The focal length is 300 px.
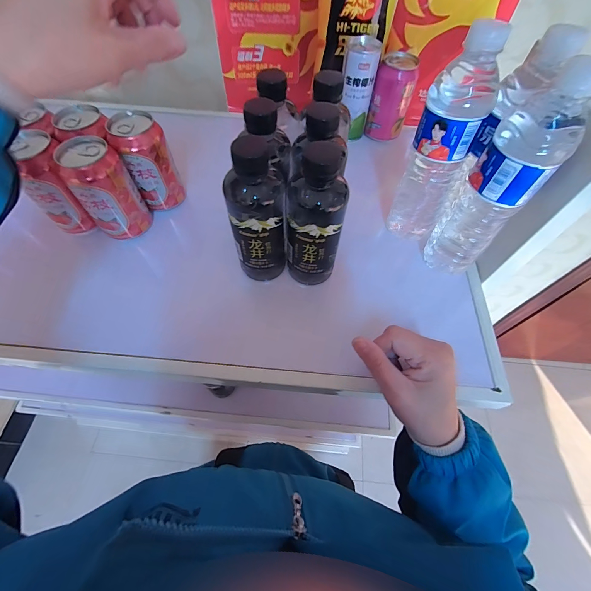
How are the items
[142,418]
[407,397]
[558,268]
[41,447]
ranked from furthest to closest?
1. [41,447]
2. [142,418]
3. [558,268]
4. [407,397]

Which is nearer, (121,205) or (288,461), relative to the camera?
(121,205)

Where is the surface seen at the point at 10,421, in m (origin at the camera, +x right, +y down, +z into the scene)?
(-1.171, 0.515, 1.214)

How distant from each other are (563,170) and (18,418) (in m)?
1.816

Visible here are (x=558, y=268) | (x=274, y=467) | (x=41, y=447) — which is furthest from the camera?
(x=41, y=447)

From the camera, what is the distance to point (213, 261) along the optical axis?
548 millimetres

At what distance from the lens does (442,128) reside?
28.7 centimetres

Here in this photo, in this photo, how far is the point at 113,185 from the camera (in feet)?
1.108

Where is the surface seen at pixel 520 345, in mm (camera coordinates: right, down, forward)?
(1167, 259, 1546)

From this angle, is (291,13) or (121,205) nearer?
(121,205)

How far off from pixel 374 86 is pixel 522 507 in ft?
7.805

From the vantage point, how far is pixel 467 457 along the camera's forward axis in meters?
0.253

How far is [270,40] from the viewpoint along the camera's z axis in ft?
1.613

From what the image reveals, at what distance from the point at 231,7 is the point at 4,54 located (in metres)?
0.443

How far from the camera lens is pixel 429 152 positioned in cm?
30.9

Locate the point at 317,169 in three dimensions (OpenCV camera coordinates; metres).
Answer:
(0.018, -0.108, 0.254)

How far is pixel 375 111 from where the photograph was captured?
49.1cm

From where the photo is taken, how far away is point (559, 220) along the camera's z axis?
0.279m

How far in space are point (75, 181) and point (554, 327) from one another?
1.762 meters

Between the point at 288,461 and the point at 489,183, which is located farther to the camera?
the point at 288,461

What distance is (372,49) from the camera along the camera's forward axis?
0.428m

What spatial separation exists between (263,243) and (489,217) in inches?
9.42

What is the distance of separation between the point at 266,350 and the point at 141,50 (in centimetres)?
52.8
